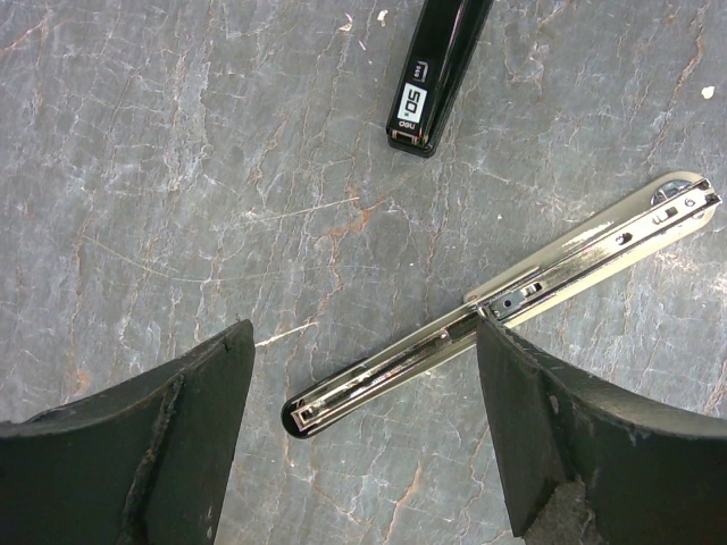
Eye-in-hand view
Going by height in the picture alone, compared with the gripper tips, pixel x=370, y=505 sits lower.
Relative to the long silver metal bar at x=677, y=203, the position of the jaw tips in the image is lower.
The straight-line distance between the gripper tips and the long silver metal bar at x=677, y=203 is 0.209 m.
